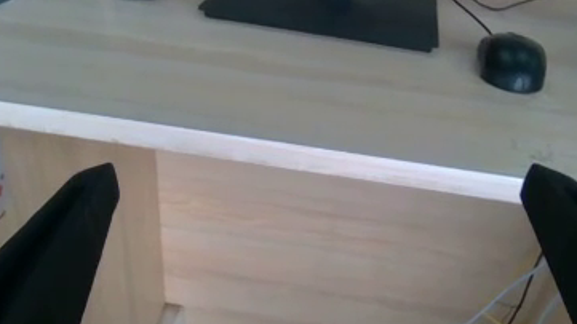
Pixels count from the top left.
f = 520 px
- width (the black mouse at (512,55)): 52 mm
